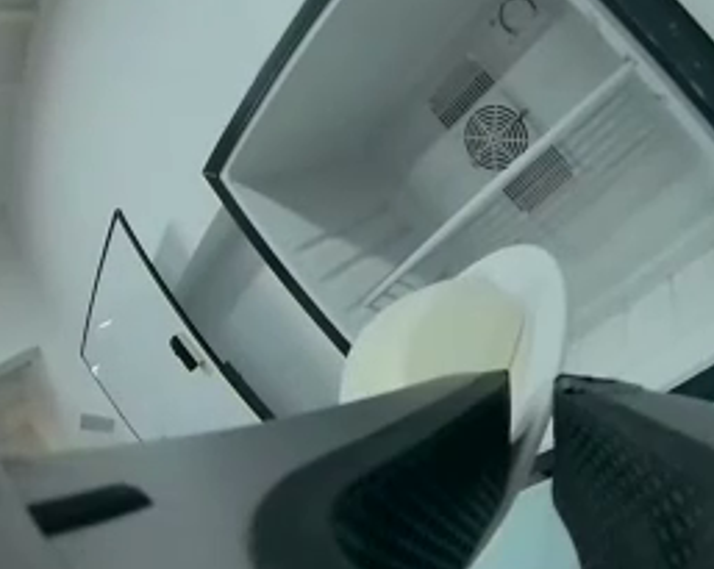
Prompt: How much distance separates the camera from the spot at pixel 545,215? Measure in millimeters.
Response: 462 millimeters.

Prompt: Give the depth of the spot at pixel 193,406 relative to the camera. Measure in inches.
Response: 60.6 inches.

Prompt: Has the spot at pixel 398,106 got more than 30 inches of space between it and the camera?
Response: Nope.

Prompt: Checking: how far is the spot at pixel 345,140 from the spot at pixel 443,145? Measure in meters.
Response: 0.123 meters.

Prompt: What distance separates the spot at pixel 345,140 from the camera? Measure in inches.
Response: 20.6 inches.

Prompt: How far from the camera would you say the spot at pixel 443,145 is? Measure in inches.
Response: 19.7 inches.

